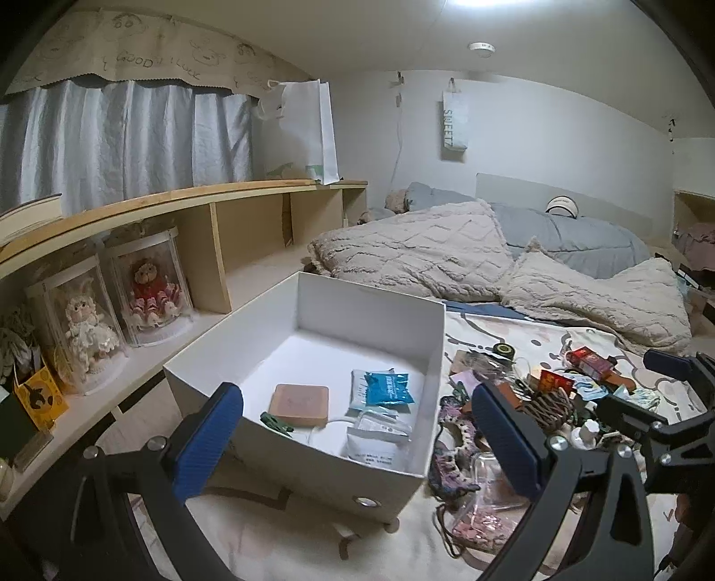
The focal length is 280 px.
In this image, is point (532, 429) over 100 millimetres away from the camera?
No

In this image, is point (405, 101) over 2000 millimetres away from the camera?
No

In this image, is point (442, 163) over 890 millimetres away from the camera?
Yes

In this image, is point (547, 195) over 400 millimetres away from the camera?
Yes

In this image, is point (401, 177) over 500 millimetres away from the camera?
Yes

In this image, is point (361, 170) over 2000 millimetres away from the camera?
No

